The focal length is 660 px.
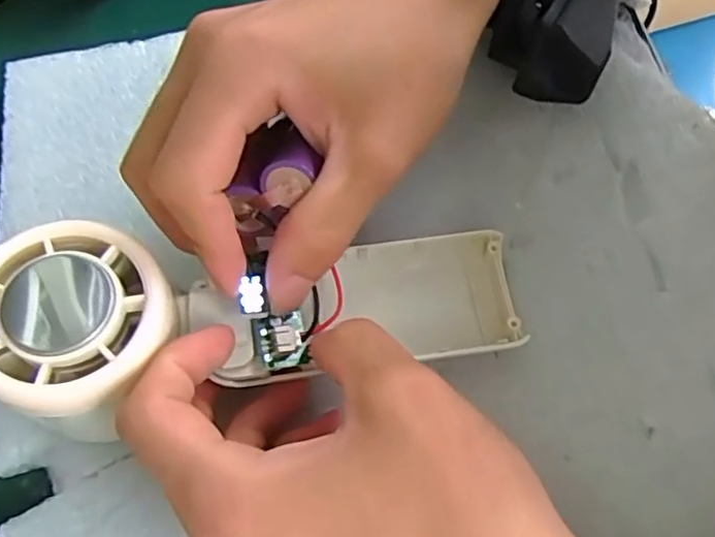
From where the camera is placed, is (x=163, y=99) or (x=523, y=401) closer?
(x=163, y=99)

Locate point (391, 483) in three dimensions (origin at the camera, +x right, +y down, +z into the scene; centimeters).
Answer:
(0.8, 4.8, 14.7)

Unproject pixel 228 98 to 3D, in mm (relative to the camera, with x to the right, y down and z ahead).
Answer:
(-33, -44, 171)

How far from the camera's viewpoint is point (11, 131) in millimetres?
279

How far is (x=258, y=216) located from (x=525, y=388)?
106 mm

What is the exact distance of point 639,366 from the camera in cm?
21.9

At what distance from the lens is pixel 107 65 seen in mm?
289

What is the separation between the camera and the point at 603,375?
22.0 cm

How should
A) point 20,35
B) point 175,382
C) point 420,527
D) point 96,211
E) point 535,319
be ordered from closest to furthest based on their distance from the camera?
point 420,527 < point 175,382 < point 535,319 < point 96,211 < point 20,35

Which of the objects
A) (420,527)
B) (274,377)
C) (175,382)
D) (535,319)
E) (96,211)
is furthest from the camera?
(96,211)

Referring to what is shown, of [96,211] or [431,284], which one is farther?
[96,211]

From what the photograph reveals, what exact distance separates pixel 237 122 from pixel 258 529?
10.1 centimetres

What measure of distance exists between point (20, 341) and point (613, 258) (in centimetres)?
19.1

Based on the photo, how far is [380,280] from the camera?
0.752ft

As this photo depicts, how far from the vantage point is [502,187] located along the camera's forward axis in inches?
9.81

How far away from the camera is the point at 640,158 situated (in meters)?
0.246

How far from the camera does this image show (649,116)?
25.2cm

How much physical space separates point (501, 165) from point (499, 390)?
0.087 metres

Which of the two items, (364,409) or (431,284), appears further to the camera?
(431,284)

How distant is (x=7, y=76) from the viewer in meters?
0.290

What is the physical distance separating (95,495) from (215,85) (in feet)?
0.448

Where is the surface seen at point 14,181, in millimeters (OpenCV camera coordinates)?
(-138, -35, 271)

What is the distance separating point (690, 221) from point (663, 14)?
107.8 centimetres
